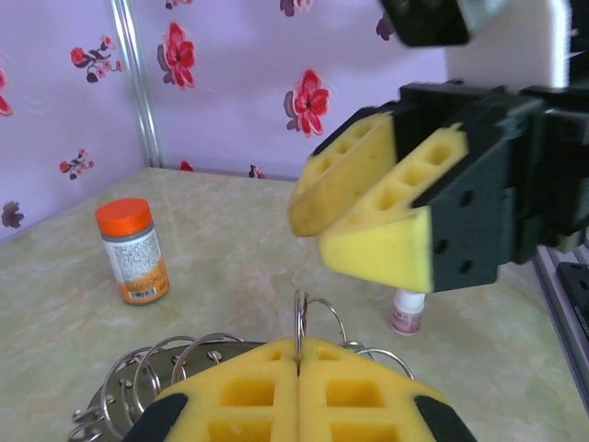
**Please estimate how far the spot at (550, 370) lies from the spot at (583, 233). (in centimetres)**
It's about 24.2 centimetres.

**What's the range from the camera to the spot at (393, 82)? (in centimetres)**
Its depth is about 60.4 centimetres.

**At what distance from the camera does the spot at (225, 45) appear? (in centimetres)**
The camera is 66.6 centimetres from the spot at (225, 45).

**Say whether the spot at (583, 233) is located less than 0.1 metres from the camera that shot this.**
no

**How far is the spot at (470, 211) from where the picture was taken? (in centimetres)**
11.7 centimetres, roughly.

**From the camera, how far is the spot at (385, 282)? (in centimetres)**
I'd say 12.7 centimetres.

